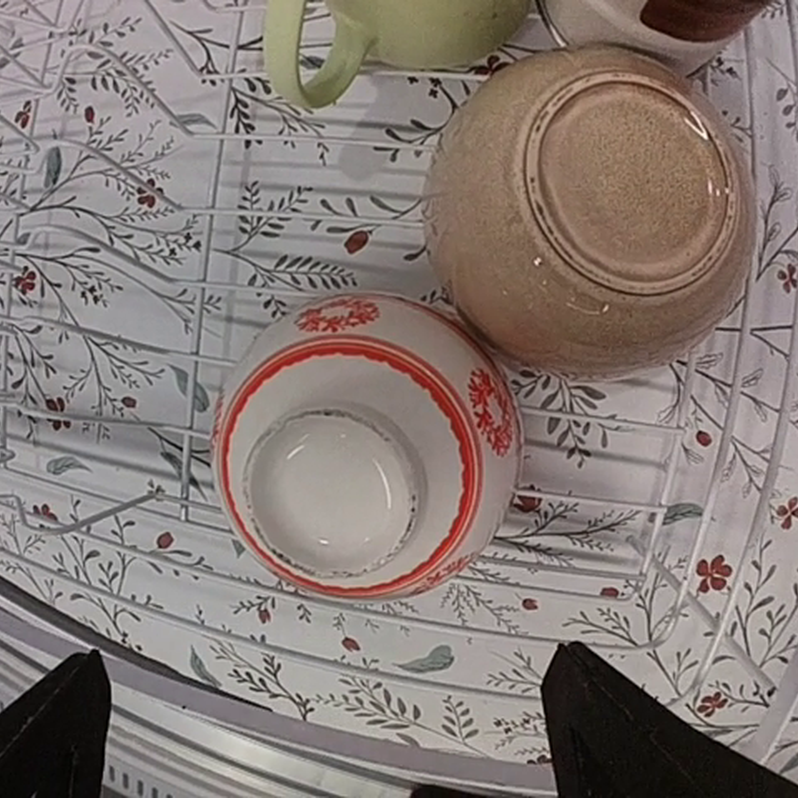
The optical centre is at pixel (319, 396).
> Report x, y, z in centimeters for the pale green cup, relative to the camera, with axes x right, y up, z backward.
(3.0, 11.8, -15.7)
